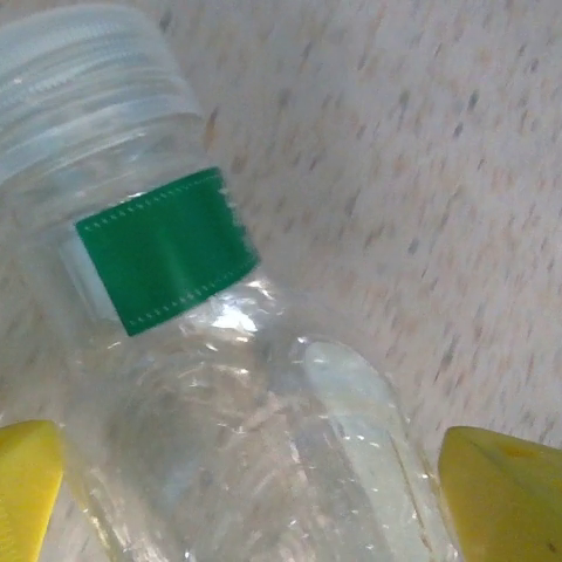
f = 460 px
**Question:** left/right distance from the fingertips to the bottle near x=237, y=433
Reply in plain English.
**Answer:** Something like 0.003 m to the left.

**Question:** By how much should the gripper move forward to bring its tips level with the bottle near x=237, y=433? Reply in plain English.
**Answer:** 0.025 m more.

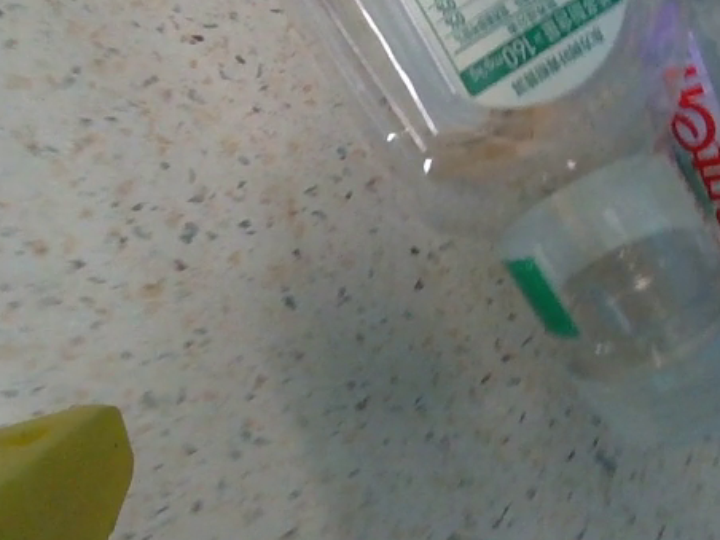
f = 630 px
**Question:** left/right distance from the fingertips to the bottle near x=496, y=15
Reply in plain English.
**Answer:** Something like 0.010 m to the right.

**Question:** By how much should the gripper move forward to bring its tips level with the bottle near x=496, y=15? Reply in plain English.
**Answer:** 0.029 m more.

